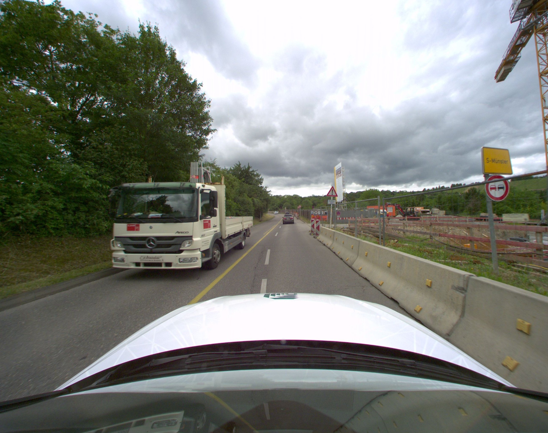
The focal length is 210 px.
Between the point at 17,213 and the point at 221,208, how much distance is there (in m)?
5.50

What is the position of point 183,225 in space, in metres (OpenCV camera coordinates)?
(-2.50, 0.27, 5.42)

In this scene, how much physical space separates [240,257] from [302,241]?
17.2 feet

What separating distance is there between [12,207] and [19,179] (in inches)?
36.5

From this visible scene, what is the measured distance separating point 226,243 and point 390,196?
5366mm

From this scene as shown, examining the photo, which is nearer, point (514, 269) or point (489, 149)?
point (489, 149)

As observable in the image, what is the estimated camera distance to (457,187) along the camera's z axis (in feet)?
10.2

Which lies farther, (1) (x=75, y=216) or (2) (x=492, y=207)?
(2) (x=492, y=207)

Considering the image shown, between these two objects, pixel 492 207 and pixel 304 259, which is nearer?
pixel 304 259

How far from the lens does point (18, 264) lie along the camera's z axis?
16.9ft

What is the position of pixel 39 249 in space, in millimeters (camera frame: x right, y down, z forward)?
(-6912, 966, 5938)

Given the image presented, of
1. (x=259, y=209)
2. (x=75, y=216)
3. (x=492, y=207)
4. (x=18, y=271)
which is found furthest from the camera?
(x=492, y=207)

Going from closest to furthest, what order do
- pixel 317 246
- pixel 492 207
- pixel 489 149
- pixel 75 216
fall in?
pixel 489 149, pixel 75 216, pixel 317 246, pixel 492 207

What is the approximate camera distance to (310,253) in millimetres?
8396

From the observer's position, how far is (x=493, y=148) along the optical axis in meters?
4.70

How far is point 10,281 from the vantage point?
4649 mm

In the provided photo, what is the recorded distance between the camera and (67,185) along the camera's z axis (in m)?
7.04

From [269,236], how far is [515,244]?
25.2 metres

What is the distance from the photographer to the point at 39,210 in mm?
5974

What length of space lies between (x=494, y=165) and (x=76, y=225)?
12.6m

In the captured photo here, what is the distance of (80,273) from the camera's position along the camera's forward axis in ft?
16.8

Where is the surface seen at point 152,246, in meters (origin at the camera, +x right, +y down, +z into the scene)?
(-3.30, 0.81, 5.41)

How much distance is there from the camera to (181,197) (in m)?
7.02
